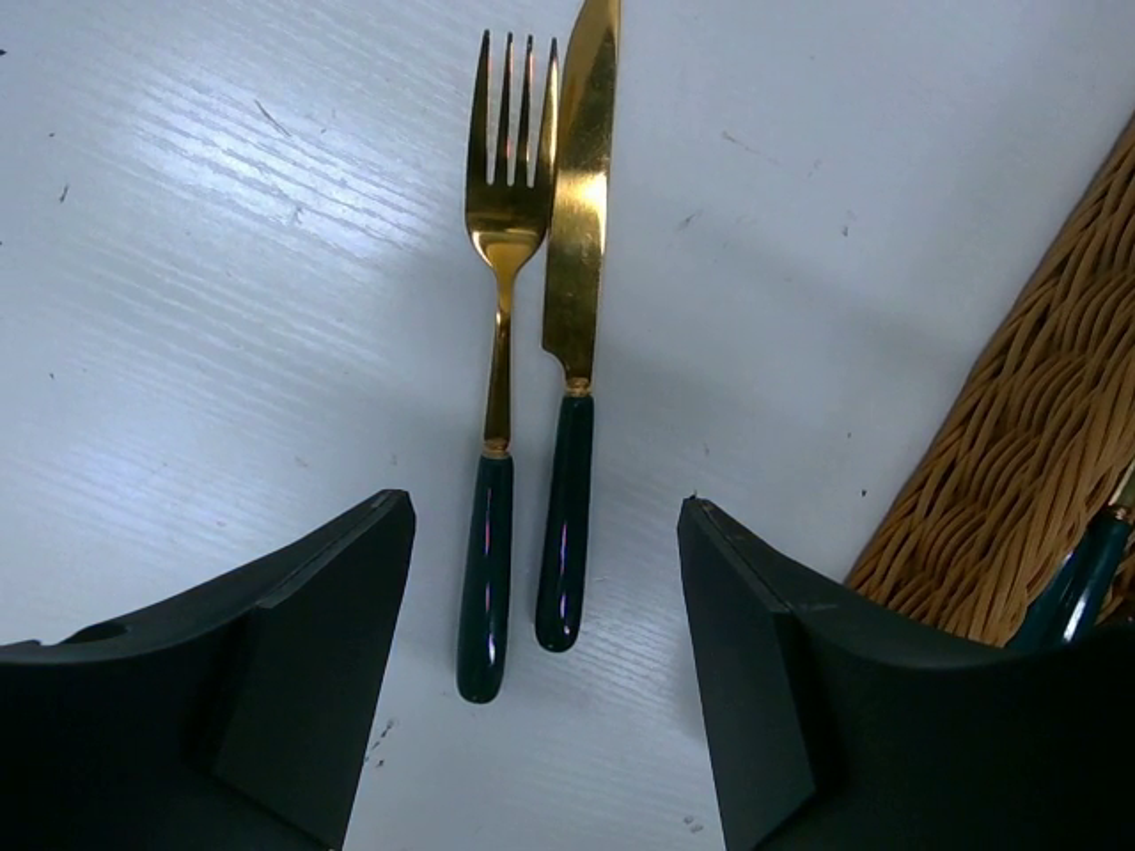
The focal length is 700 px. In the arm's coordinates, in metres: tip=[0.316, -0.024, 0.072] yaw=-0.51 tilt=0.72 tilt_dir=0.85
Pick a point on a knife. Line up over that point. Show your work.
Knife: pixel (571, 337)
Where the gripper would land: (511, 451)
Gap right in the picture ~ 0.018 m
Gap up in the picture ~ 0.033 m
Picture right, in the arm's axes = (cos(yaw), sin(yaw)) = (cos(-0.51), sin(-0.51)) = (0.873, -0.488)
Picture up, in the arm's axes = (-sin(yaw), cos(yaw)) = (0.488, 0.873)
Move = gap right * picture right + gap up * picture up = 0.018 * (0.873, -0.488) + 0.033 * (0.488, 0.873) = (0.032, 0.020) m
New position = tip + move = (0.316, -0.024) + (0.032, 0.020) = (0.348, -0.004) m
Length of the move = sqrt(0.032**2 + 0.020**2) = 0.038 m
Lined up already (within 0.02 m)? 0.038 >= 0.02, so no
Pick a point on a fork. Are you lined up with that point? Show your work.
Fork: pixel (495, 355)
Where the gripper would land: (511, 451)
Gap right in the picture ~ -0.004 m
Gap up in the picture ~ 0.028 m
Picture right, in the arm's axes = (cos(yaw), sin(yaw)) = (cos(-0.51), sin(-0.51)) = (0.873, -0.488)
Picture up, in the arm's axes = (-sin(yaw), cos(yaw)) = (0.488, 0.873)
Move = gap right * picture right + gap up * picture up = -0.004 * (0.873, -0.488) + 0.028 * (0.488, 0.873) = (0.010, 0.026) m
New position = tip + move = (0.316, -0.024) + (0.010, 0.026) = (0.326, 0.002) m
Length of the move = sqrt(0.010**2 + 0.026**2) = 0.028 m
Lined up (within 0.02 m)? 0.028 >= 0.02, so no
